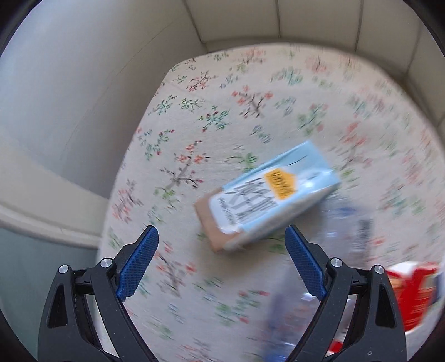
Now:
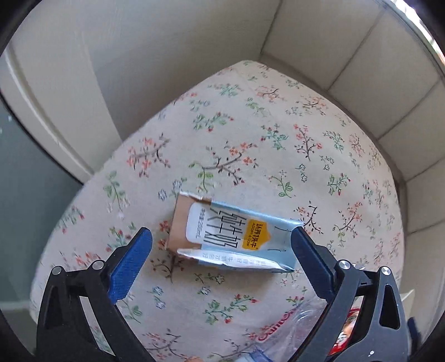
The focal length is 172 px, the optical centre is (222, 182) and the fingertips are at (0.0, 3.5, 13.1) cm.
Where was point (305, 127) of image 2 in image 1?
[245, 88]
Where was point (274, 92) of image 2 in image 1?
[205, 77]
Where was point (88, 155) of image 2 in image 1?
[91, 225]
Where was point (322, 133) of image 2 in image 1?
[268, 80]
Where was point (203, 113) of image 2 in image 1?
[150, 142]
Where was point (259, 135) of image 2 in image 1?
[200, 128]
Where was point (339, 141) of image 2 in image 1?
[293, 75]
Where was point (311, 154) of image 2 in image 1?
[263, 109]
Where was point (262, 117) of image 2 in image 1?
[197, 110]
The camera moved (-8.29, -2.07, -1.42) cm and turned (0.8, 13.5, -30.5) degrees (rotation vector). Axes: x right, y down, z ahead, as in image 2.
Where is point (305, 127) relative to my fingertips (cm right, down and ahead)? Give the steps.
Match in image 1: (245, 88)
Lens distortion: too large to triangulate
Depth ≈ 23.2 cm
Right of the camera ≈ 12.7 cm
Down from the camera ≈ -8.3 cm
From the fingertips = (right, down, depth) − fingertips = (12.7, -8.3, 23.2) − (0.0, 3.5, 13.1) = (12.7, -11.8, 10.1) cm
If I closed now, would that point be between the fingertips? no
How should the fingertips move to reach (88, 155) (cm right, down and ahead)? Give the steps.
Match in image 1: (91, 225)
Lens distortion: too large to triangulate
Depth ≈ 15.3 cm
Right of the camera ≈ -15.7 cm
Down from the camera ≈ -3.1 cm
From the fingertips = (right, down, depth) − fingertips = (-15.7, -3.1, 15.3) − (0.0, 3.5, 13.1) = (-15.7, -6.6, 2.2) cm
If I closed now, would that point be between the fingertips? no
